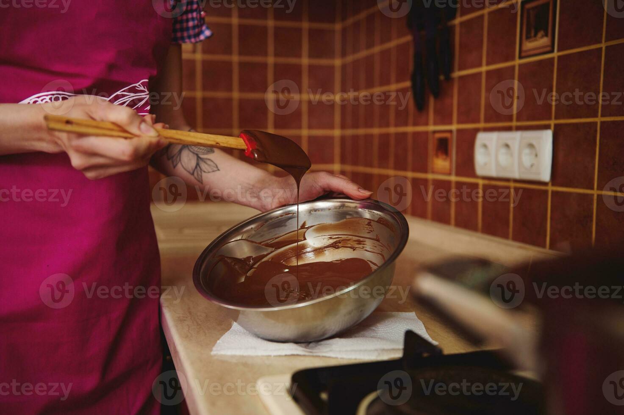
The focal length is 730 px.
From one end to the other, the white paper towel seen at (343, 346) is roughly 22.7 centimeters.
The estimated depth of the white paper towel seen at (343, 346) from the camera is 76.3 centimeters.
The real-world length of the stainless steel mixing bowl seen at (314, 308) comes to approximately 21.8 centimeters.
Seen from the camera, the stainless steel mixing bowl seen at (314, 308) lies at a depth of 72.3 centimeters.
The estimate for the length of the spatula seen at (246, 140) is 29.9 centimeters.
